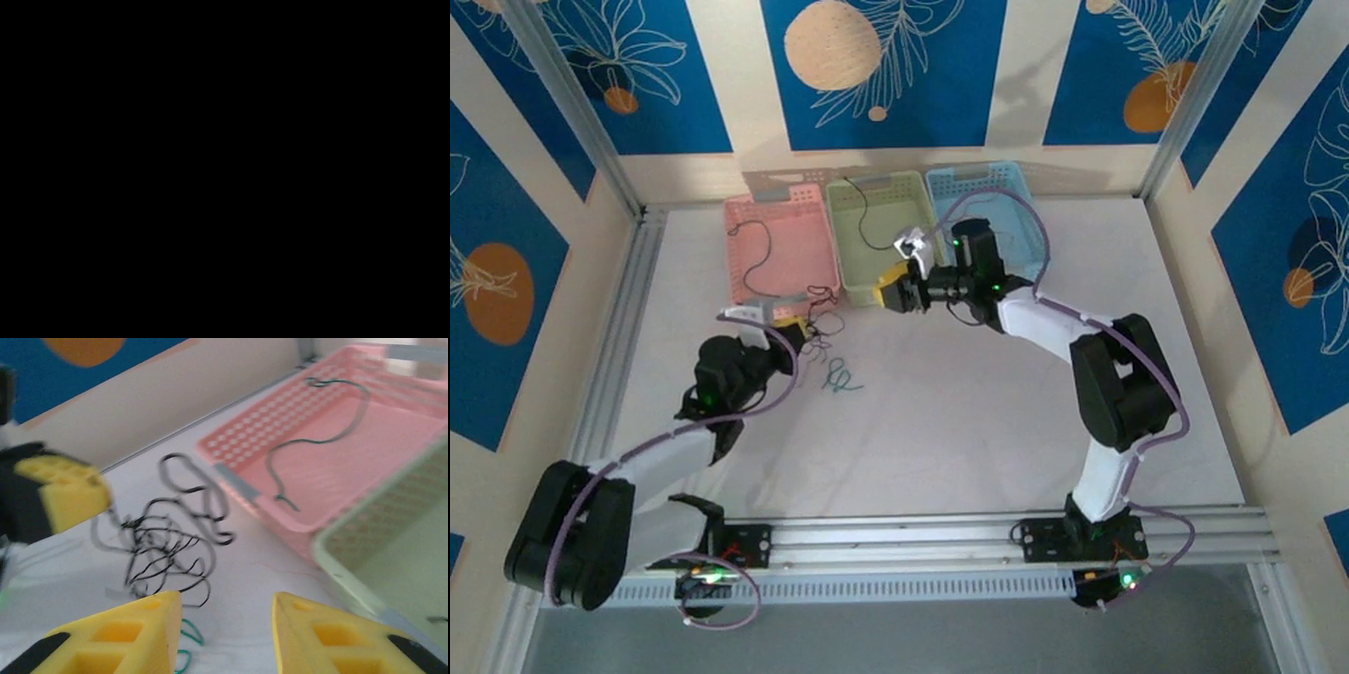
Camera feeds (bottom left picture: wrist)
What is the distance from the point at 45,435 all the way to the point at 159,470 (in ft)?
0.929

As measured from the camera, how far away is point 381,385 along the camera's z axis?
0.393 m

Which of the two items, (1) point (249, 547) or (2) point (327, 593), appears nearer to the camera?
(2) point (327, 593)

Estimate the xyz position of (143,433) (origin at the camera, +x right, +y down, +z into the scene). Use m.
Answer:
(-0.186, -0.171, 0.649)

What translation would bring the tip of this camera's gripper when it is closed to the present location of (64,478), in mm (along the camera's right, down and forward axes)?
(-112, -53, 97)

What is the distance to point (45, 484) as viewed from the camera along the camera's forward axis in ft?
0.576

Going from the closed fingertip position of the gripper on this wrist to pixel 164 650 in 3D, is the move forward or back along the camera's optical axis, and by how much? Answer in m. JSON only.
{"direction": "back", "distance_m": 0.021}

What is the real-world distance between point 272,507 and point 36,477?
178 mm

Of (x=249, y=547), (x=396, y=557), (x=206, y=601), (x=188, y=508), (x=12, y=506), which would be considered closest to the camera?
(x=12, y=506)

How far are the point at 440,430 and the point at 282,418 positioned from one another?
20.7 cm

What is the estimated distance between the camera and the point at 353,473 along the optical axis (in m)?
0.340

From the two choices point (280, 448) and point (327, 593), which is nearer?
point (327, 593)

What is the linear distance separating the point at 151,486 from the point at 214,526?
0.168 meters

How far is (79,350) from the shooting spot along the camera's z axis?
1.666 feet

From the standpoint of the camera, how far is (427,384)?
342 mm

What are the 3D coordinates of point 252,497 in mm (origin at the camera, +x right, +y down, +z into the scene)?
(28, -8, 257)

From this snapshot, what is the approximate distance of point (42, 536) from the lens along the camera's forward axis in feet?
0.619

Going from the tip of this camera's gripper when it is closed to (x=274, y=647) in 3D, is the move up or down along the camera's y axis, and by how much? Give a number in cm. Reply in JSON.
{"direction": "down", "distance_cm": 9.1}

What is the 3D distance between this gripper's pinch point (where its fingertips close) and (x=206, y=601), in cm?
21.2

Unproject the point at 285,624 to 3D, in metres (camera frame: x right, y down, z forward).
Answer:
(0.018, 0.033, 0.076)

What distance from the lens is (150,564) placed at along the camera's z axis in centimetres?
35.5

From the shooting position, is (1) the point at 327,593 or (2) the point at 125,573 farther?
(2) the point at 125,573

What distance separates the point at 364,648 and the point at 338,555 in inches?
7.13

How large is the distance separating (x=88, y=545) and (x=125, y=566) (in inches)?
3.86

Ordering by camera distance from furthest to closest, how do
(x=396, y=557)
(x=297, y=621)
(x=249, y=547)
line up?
1. (x=249, y=547)
2. (x=396, y=557)
3. (x=297, y=621)

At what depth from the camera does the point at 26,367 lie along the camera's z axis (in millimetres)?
496

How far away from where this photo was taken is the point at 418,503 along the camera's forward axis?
25.5 cm
